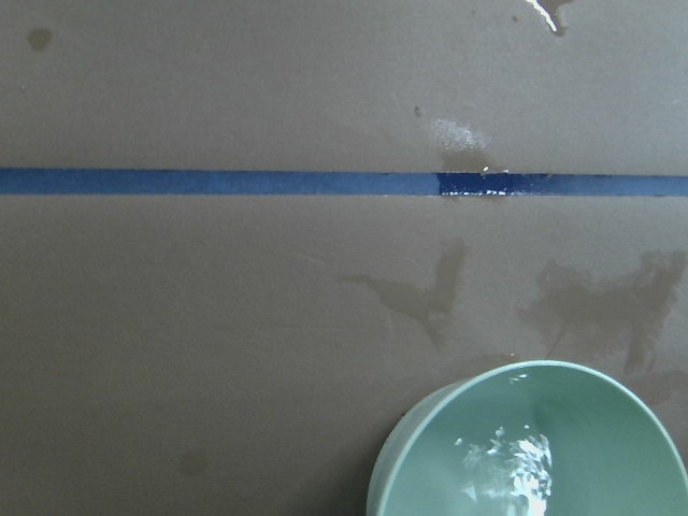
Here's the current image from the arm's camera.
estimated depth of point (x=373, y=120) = 21.3 centimeters
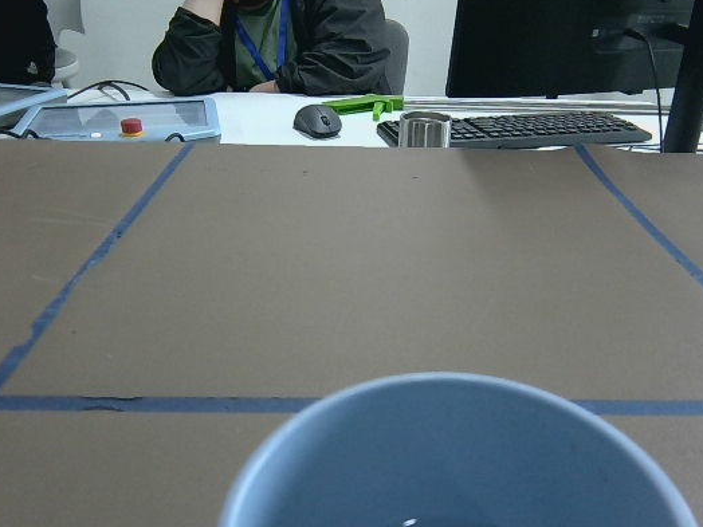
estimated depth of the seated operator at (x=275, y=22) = 135.6 centimeters
